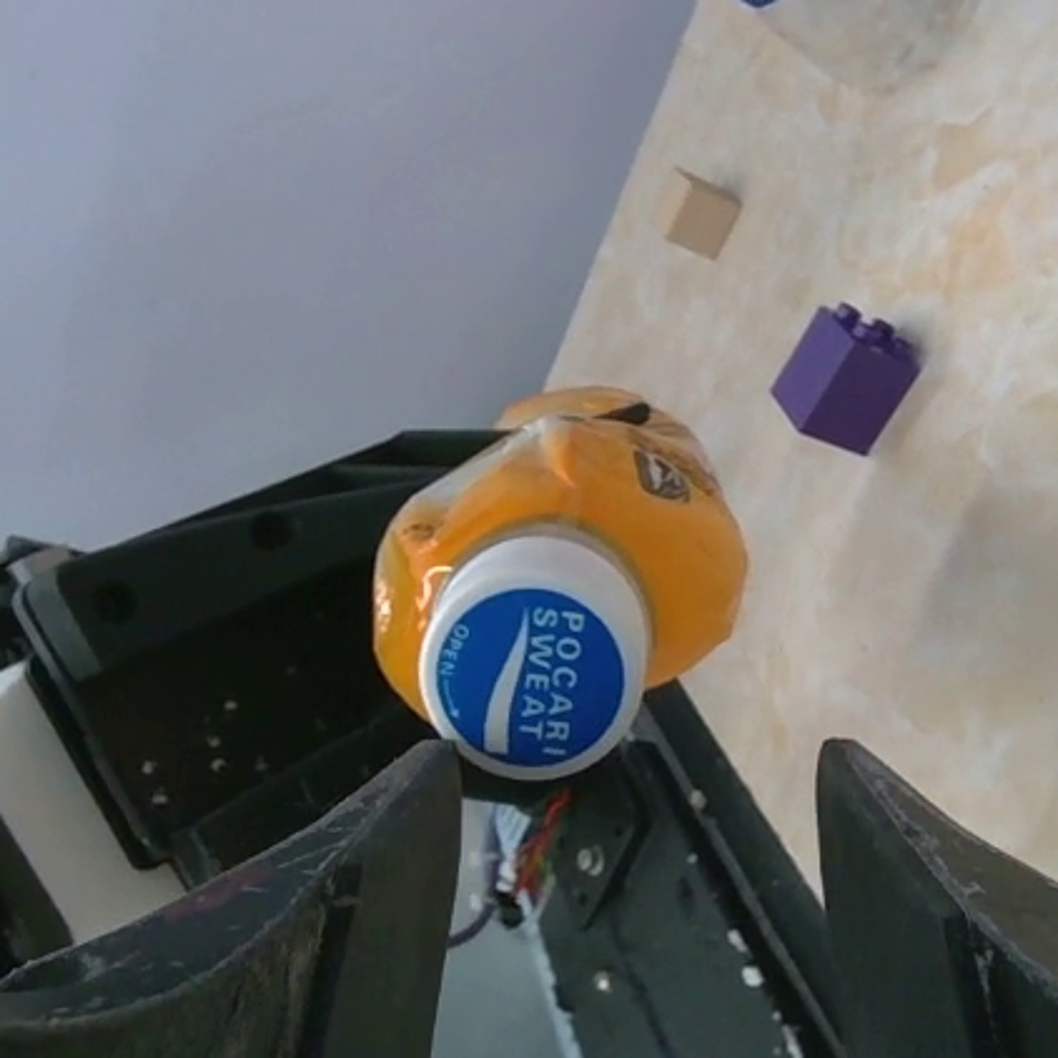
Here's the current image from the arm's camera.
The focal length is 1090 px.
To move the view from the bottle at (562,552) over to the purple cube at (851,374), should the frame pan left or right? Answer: Right.
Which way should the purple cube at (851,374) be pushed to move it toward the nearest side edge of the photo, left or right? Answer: Right.
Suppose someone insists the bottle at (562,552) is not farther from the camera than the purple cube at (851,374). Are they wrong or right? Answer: Right.
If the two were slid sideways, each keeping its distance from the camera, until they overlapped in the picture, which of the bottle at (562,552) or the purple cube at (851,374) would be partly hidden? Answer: The purple cube.
